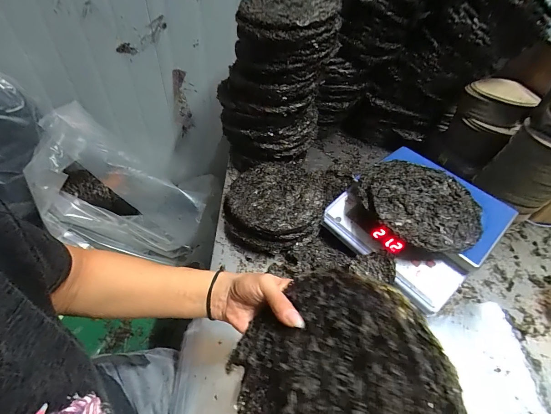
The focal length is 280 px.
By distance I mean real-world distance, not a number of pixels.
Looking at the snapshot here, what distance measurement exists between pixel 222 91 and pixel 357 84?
0.351m

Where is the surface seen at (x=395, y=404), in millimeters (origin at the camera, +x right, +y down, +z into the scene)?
(86, 141, 203)

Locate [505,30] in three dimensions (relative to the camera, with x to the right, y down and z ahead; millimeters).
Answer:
(486, -372, 598)

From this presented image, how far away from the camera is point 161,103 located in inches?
40.46

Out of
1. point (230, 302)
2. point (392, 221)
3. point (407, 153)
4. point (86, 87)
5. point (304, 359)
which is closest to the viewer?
point (304, 359)

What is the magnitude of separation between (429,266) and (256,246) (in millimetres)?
333

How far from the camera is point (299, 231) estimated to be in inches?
22.67

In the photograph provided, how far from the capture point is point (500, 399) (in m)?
0.441

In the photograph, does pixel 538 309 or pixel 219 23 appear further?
pixel 219 23

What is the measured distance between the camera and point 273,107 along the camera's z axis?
2.069 feet

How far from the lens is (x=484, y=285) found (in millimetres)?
590

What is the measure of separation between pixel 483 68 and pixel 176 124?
38.09 inches

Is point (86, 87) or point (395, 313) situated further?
point (86, 87)

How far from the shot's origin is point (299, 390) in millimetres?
252

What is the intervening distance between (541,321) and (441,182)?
322 mm

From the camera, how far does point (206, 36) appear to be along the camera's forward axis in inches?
35.10

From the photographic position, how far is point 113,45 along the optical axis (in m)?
0.895

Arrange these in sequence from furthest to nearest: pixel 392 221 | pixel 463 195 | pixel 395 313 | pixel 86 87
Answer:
1. pixel 86 87
2. pixel 463 195
3. pixel 392 221
4. pixel 395 313

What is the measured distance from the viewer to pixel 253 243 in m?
0.581

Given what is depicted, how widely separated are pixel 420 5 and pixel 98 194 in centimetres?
110.4

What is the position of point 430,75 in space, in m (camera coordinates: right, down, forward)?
(0.385, -0.325, 0.702)

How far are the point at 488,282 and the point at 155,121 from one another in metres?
1.128
